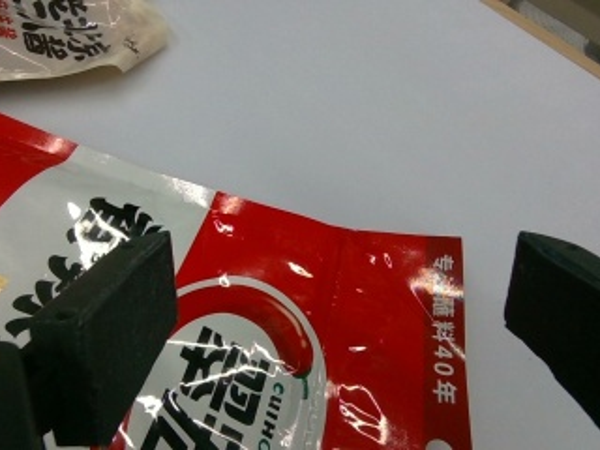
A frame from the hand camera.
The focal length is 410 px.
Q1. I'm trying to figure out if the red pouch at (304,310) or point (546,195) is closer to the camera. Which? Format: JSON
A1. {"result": "red pouch at (304,310)"}

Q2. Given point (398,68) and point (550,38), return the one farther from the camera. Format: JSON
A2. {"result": "point (550,38)"}

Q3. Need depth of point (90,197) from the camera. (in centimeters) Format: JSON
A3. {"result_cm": 14.7}

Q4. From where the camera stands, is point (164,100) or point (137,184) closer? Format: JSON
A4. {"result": "point (137,184)"}

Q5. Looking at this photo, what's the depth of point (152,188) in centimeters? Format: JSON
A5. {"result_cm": 16.3}

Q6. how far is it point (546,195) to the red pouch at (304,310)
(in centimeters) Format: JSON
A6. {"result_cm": 16.3}

